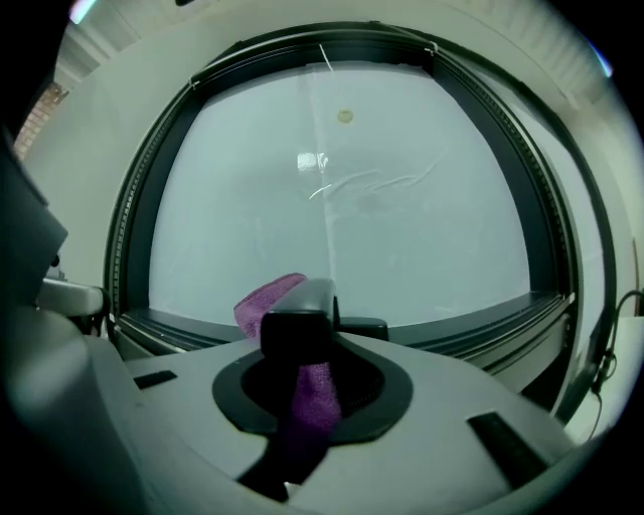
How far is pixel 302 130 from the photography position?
0.752 ft

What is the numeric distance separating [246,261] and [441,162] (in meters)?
0.355

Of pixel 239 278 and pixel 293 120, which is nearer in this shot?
pixel 239 278

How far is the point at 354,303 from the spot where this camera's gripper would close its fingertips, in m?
0.089

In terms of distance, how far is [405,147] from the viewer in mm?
206

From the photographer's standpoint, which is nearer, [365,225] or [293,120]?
[365,225]

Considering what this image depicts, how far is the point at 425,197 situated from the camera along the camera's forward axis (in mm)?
191

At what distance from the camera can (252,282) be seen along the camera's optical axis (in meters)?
0.198

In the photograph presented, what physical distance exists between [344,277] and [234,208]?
0.654 feet

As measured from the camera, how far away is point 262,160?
22.7cm

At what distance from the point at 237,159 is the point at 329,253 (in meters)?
0.249

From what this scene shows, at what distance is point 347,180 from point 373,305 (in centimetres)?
17.5

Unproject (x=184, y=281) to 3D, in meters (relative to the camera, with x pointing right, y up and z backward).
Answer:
(-0.242, -0.043, -0.211)

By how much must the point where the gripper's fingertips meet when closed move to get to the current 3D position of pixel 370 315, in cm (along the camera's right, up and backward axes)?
(6.7, -2.0, -7.1)

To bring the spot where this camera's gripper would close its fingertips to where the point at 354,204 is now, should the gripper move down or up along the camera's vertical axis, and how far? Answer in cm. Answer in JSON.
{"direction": "up", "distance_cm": 12.4}

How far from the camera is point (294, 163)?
0.219 meters

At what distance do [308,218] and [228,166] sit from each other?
0.199m

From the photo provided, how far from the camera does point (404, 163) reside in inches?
7.94

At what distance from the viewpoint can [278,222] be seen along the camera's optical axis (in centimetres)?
20.6

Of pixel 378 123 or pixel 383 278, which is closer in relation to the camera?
pixel 383 278

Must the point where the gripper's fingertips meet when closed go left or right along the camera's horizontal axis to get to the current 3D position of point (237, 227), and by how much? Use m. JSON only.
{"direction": "left", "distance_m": 0.122}

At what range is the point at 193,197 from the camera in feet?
0.773

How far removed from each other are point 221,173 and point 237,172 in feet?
0.132

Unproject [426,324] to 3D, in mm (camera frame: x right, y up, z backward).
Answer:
(134, -88, -166)

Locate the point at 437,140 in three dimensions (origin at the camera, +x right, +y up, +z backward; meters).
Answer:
(0.216, 0.219, -0.203)
